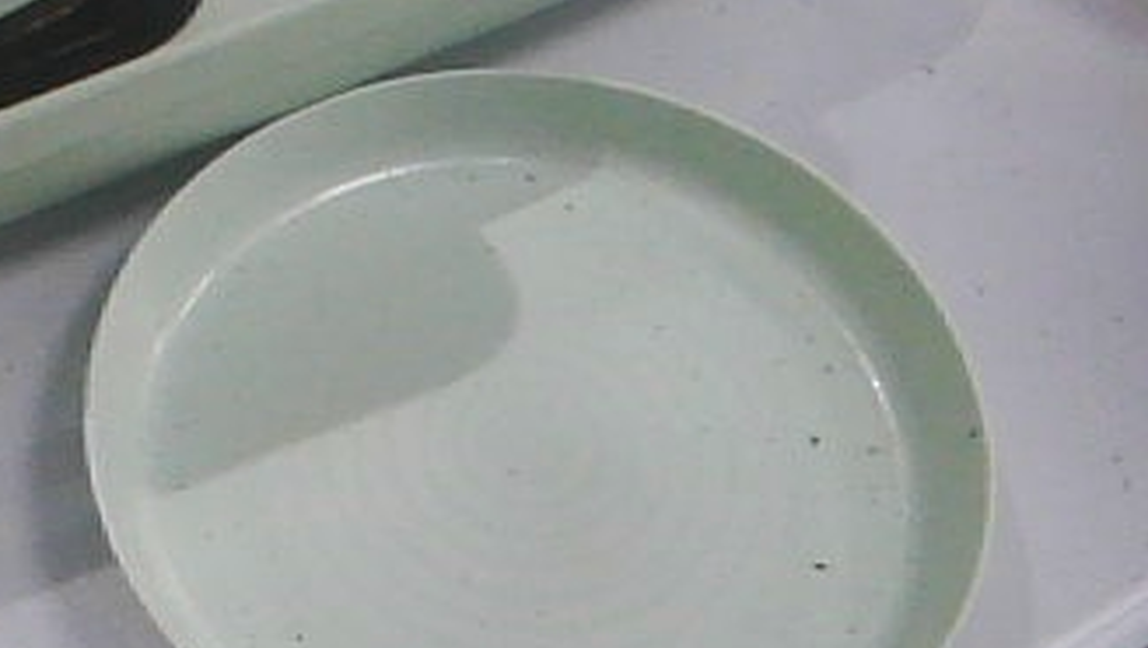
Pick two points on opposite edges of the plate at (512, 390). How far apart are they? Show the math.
Real size ≈ 18.3 cm
Edge pixels: (90, 384), (986, 499)
Apparent size = √((986 - 90)² + (499 - 384)²) = 903 px
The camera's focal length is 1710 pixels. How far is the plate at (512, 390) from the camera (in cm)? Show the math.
Distance = focal length · real size / apparent size = 1710 · 18.3 / 903 = 34.7 cm
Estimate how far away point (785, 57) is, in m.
0.437
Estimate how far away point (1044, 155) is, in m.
0.425
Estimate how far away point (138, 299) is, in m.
0.363
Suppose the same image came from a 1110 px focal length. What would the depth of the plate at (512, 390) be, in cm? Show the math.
Distance = focal length · real size / apparent size = 1110 · 18.3 / 903 = 22.5 cm
